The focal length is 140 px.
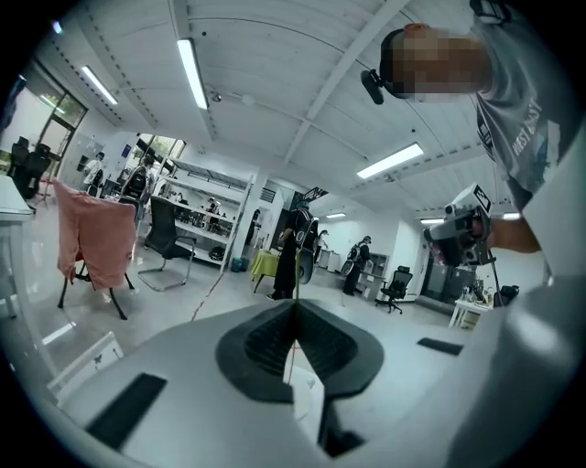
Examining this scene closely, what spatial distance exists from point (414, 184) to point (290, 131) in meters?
2.78

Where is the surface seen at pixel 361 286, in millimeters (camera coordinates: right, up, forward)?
(1955, -1529, 3721)

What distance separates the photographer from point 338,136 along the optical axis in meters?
1.97

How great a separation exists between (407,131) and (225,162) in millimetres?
7264

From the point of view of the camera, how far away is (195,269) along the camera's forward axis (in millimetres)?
2041

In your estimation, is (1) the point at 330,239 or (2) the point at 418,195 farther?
(1) the point at 330,239

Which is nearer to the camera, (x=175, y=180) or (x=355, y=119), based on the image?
(x=355, y=119)

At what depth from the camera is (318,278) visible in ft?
12.40

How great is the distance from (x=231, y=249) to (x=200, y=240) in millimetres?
764

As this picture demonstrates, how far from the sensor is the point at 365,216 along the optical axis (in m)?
4.34

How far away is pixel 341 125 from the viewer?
173.4 cm

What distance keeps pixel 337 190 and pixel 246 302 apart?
132.01 inches

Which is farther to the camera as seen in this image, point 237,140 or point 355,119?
point 237,140

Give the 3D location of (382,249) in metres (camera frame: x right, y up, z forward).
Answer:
(2.463, -0.427, 3.521)

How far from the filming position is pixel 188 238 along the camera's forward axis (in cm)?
131.7

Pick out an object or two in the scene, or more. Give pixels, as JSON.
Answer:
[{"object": "spoon", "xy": [297, 274]}]

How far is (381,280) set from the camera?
315.2 centimetres

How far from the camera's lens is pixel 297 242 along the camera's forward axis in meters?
1.79
